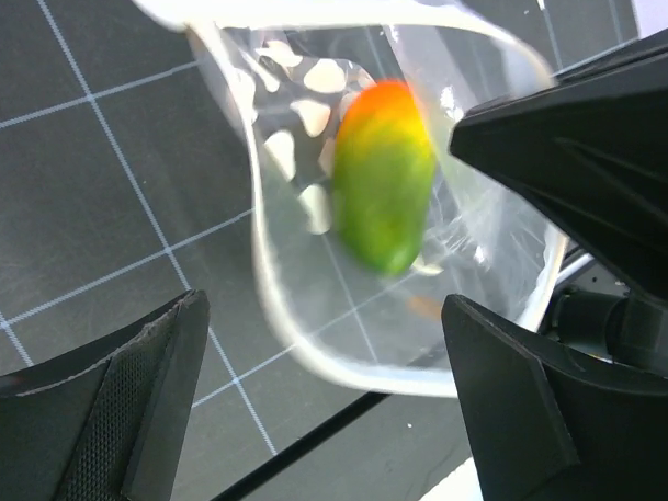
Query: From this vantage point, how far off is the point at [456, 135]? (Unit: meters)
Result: approximately 0.139 meters
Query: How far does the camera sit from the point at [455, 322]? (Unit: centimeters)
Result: approximately 13.6 centimeters
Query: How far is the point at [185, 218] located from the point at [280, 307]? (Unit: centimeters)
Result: approximately 9.5 centimeters
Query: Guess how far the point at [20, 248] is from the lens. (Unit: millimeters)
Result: approximately 261 millimeters
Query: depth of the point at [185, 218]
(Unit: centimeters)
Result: approximately 29.9 centimeters
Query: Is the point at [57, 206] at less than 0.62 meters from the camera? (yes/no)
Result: yes
